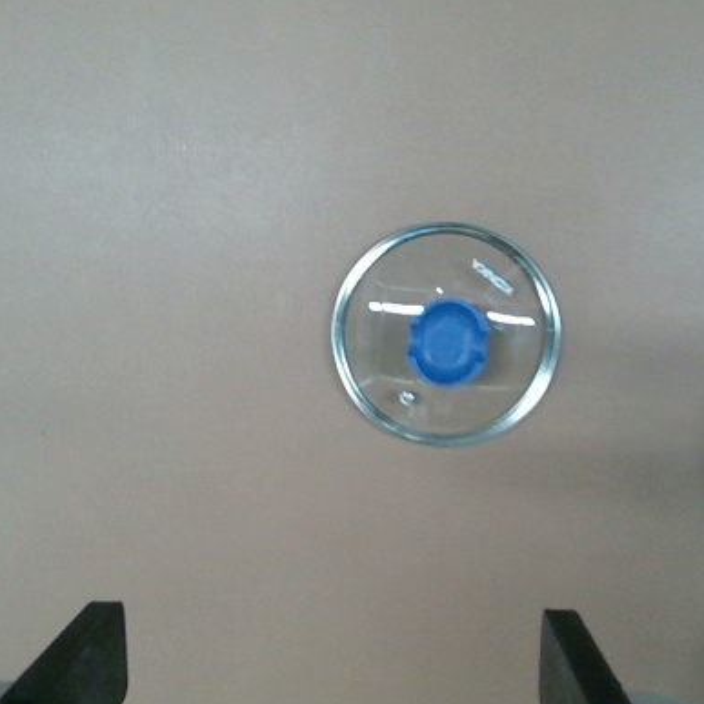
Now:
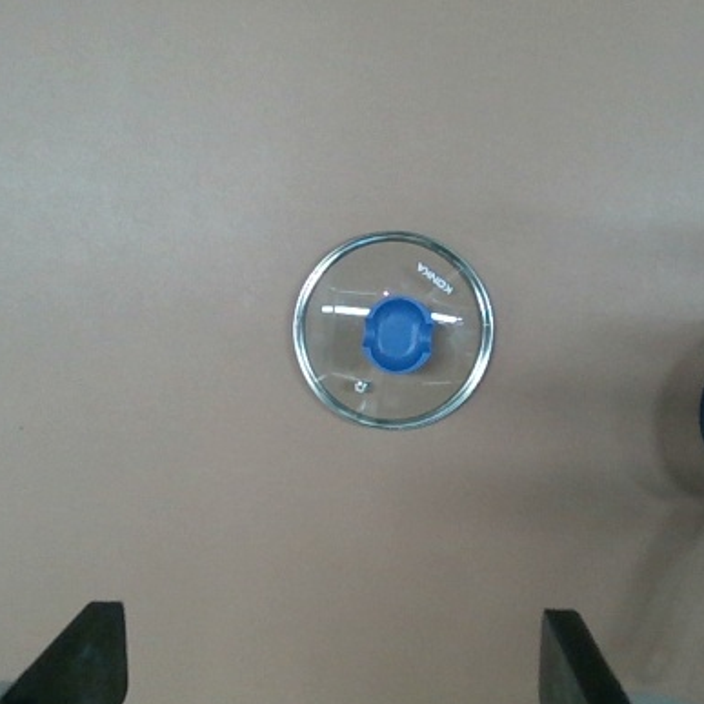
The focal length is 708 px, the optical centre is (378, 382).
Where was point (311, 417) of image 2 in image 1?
[352, 429]
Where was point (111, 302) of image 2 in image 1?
[136, 301]
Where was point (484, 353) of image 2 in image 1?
[548, 361]
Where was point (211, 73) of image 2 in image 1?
[243, 45]
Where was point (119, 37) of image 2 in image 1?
[142, 7]
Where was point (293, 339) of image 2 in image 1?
[332, 342]
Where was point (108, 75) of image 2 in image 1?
[131, 50]
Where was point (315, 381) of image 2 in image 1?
[355, 390]
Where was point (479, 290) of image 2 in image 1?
[543, 288]
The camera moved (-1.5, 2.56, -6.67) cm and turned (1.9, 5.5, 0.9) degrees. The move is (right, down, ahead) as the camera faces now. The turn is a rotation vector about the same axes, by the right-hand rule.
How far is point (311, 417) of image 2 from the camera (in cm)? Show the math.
Match in image 1: (352, 429)
Lens distortion: small
Without the rotation = (352, 429) rotated by (-1.9, -5.5, -0.9) degrees = (284, 454)
Disparity in y = 454 - 417 = 37 px
Pixels from centre = 454 - 382 = 72 px
Depth = (focal length * move down - pixels from centre * move ahead) / disparity = (708 * 2.56 - 72 * (-6.67)) / 37 = (1812.48 - (-480.24)) / 37 = 2292.72 / 37 = 62.0 cm
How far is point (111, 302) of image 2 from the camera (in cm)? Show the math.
Match in image 1: (136, 301)
Lens distortion: small
Without the rotation = (136, 301) rotated by (-1.9, -5.5, -0.9) degrees = (57, 327)
Disparity in x = 57 - 111 = -54 px
Pixels from centre = 57 - 378 = -321 px
Depth = (focal length * move right - pixels from centre * move ahead) / disparity = (708 * (-1.5) - (-321) * (-6.67)) / (-54) = (-1062 - 2141.07) / (-54) = -3203.07 / (-54) = 59.3 cm
